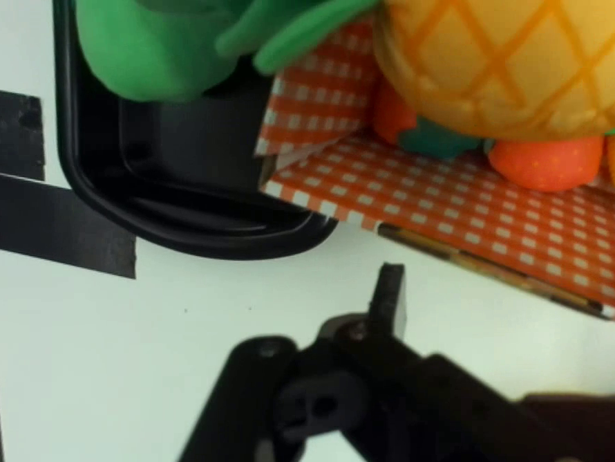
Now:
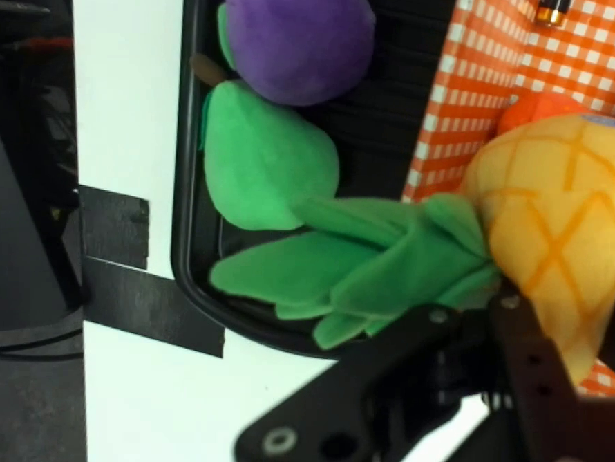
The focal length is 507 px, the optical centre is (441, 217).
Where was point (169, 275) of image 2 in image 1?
[65, 183]
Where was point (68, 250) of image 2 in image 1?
out of view
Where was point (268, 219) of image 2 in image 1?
[149, 76]
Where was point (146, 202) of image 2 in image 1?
[37, 100]
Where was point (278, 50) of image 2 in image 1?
out of view
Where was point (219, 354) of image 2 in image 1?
[131, 274]
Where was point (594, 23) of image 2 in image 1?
out of view
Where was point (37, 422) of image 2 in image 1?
hidden
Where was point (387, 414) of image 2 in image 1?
on the gripper
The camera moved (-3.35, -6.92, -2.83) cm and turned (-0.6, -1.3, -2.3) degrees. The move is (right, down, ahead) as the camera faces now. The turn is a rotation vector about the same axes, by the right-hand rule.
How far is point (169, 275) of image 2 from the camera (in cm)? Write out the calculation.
Same point in image 1: (65, 183)
Lens distortion: small
Without the rotation = (65, 183) rotated by (0.6, 1.3, 2.3) degrees = (84, 164)
Parallax in y = 164 − 275 = -111 px
Pixels from centre = 164 − 217 = -53 px
Depth = (focal length × move down − pixels from centre × move ahead) / parallax = (507 × (-6.92) − (-53) × (-2.83)) / (-111) = (-3508.44 − 149.99) / (-111) = -3658.43 / (-111) = 33.0 cm
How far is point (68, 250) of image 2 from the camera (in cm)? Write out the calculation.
Same point in image 1: out of view, so can't triangulate
Estimated depth ≈ 35.0 cm
